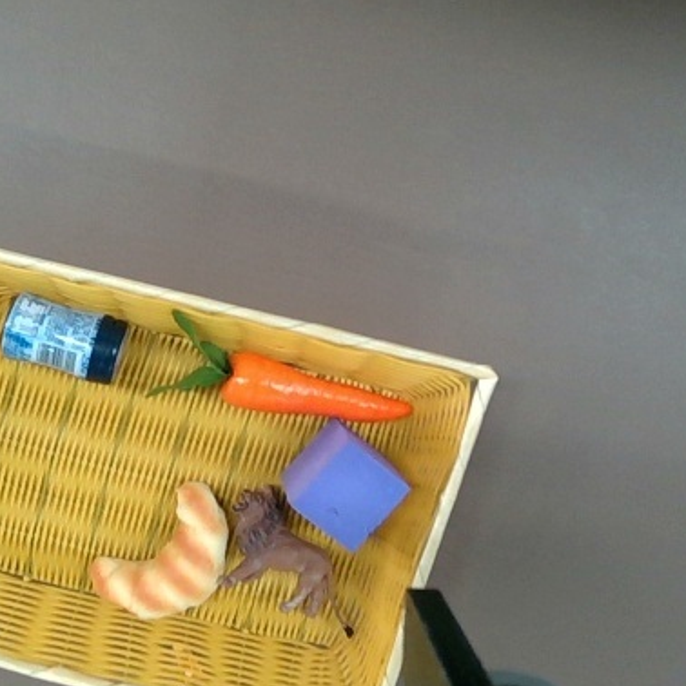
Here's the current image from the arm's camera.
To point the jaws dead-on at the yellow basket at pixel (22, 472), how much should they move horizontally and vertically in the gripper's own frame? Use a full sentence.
The sideways and vertical offset from the gripper's axis to the yellow basket at pixel (22, 472) is 16.1 cm to the left and 7.9 cm down.
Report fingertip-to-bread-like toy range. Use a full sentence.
From the end effector fingertips to the bread-like toy it is 37.7 cm.
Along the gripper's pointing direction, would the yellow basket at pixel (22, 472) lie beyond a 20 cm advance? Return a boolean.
True
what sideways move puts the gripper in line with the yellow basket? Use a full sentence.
Measured sideways from the fingers, the position of the yellow basket is 16.1 cm to the left.
